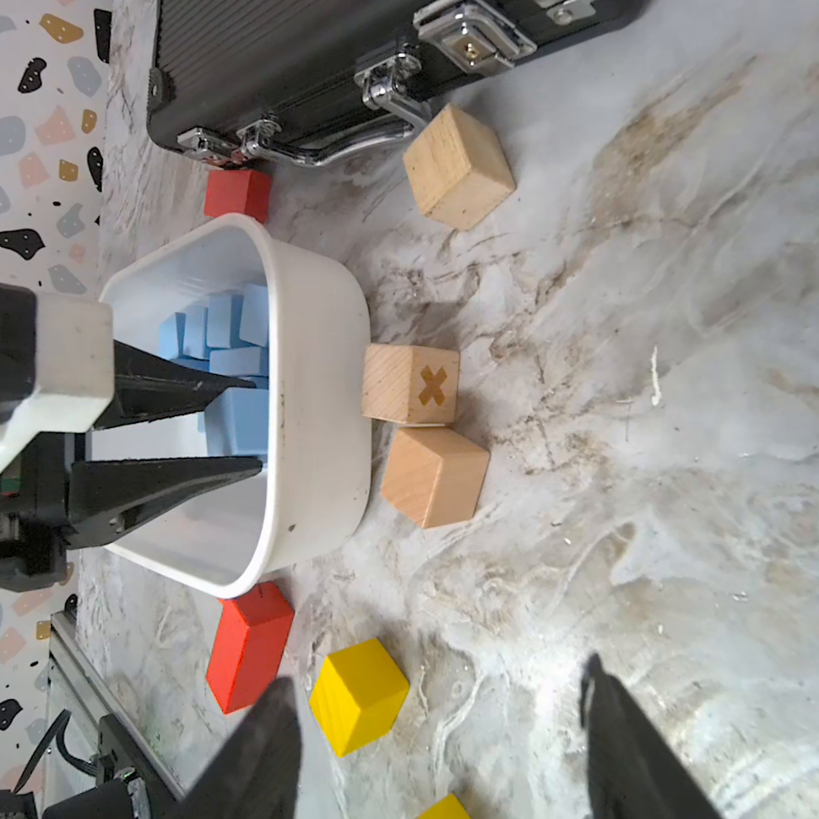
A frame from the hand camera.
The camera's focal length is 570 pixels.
Up or down in the image: which way must the yellow cube @ (363, 687) move to reach the white bin @ (279, 518)?
=> up
Would you say the yellow cube @ (363, 687) is wider than 10 centimeters?
=> no
To drag the yellow cube @ (363, 687) across to the blue block @ (250, 360), does it go up or down in the image?
=> up
